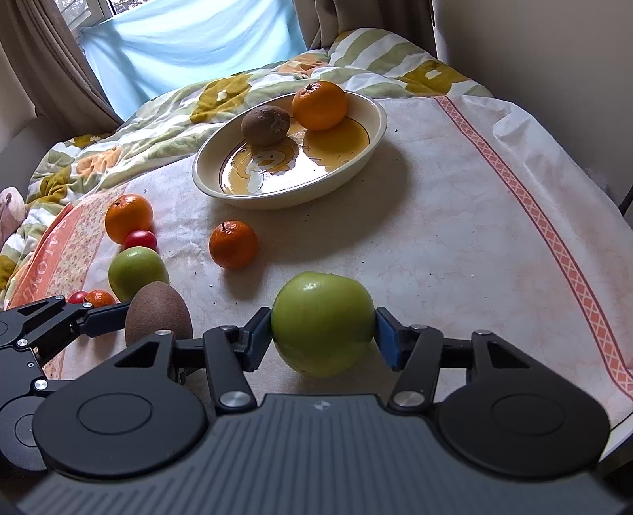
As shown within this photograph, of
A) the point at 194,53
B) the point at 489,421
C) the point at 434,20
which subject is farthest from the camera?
the point at 194,53

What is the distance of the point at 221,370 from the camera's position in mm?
70

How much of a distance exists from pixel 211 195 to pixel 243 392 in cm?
19.5

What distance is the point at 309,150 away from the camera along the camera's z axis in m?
0.286

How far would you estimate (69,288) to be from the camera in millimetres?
255

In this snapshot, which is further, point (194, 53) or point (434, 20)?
point (194, 53)

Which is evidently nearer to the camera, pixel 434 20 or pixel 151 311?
pixel 151 311

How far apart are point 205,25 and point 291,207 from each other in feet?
4.712

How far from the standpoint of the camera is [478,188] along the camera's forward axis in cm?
21.6

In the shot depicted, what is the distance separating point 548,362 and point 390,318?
0.111 metres

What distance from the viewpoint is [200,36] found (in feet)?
3.657

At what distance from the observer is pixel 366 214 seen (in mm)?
224

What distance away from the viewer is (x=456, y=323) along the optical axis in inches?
6.13

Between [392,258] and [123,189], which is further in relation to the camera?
[123,189]

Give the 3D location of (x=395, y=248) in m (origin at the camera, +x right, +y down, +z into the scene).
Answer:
(0.052, 0.004, 0.199)

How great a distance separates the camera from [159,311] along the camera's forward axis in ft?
0.479

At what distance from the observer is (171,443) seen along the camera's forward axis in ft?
0.128

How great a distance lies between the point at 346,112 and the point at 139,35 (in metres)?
1.510

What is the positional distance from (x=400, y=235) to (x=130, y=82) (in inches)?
67.48

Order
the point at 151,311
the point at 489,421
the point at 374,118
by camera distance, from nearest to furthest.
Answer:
1. the point at 489,421
2. the point at 151,311
3. the point at 374,118

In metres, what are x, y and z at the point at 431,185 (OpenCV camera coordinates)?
(0.092, -0.048, 0.230)

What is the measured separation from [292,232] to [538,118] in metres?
0.866

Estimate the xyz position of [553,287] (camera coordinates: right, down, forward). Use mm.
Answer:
(155, 30, 149)
